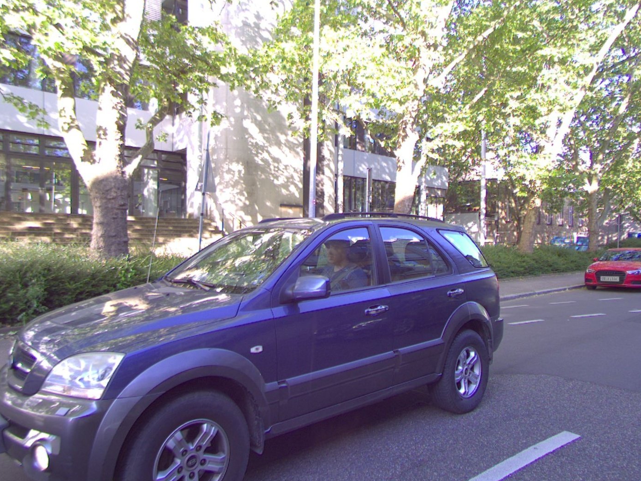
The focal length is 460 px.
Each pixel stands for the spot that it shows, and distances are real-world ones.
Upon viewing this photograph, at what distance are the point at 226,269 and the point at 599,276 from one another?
1582 cm

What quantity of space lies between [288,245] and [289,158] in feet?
57.9

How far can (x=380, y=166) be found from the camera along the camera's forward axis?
3210 cm

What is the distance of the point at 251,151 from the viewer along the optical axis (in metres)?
19.1

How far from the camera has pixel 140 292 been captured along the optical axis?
3.04 meters

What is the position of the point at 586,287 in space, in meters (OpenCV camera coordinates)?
(9.11, 1.55, 16.14)

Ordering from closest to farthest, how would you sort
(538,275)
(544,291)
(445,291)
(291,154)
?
(445,291) < (544,291) < (538,275) < (291,154)

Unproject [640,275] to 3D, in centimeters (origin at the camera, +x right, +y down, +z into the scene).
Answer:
(1008, 106, 1495)

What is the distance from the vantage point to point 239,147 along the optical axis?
62.2 feet

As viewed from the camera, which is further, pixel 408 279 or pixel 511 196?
pixel 511 196

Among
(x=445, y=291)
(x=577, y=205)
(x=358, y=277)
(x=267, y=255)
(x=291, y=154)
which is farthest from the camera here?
(x=577, y=205)

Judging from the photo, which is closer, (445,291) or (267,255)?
(267,255)

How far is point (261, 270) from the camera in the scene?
3220 mm

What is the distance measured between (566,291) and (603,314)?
5.36 m

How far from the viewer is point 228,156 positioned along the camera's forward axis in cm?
1887

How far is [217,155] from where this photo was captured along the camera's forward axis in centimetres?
1901

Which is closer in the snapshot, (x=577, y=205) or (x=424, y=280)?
(x=424, y=280)

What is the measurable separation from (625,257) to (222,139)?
15.4 metres

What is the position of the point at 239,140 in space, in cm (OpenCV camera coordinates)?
(-339, -401, 1896)

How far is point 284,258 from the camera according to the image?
3092mm

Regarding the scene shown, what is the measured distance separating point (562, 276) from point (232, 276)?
19013 millimetres

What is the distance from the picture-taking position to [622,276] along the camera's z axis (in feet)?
49.4

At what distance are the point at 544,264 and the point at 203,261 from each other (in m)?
18.7
